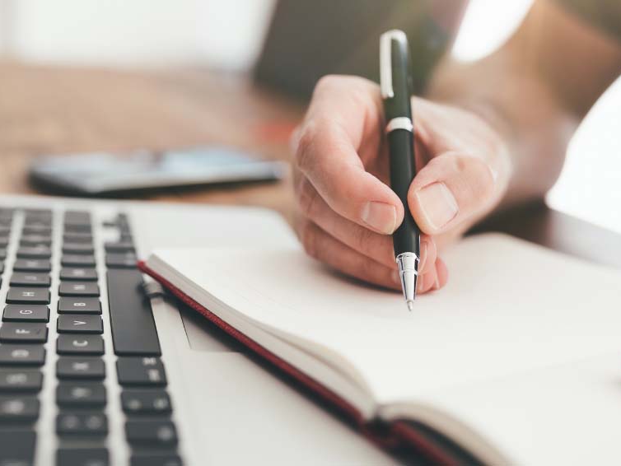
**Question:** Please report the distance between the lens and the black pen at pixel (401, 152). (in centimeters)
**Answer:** 43.2

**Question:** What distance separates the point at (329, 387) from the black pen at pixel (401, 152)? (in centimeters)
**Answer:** 13.8

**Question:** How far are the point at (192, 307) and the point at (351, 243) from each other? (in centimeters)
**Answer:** 7.5

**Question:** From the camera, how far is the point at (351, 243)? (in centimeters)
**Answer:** 41.6

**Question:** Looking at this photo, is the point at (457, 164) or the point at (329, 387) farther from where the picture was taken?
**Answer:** point at (457, 164)

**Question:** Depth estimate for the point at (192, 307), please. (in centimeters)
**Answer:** 39.0

